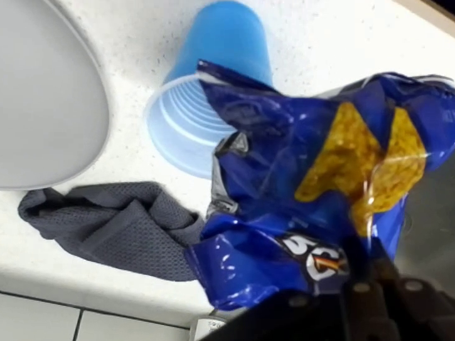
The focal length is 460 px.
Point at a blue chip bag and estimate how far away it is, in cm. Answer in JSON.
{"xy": [320, 165], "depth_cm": 14.6}
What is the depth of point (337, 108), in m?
0.143
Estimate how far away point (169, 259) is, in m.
0.517
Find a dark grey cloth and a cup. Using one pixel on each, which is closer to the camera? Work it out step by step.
Dark grey cloth: pixel (116, 222), depth ≈ 50.3 cm
Cup: pixel (225, 41), depth ≈ 28.7 cm
Comparison: 28.7 < 50.3
Answer: cup
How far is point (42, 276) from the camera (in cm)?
66.2
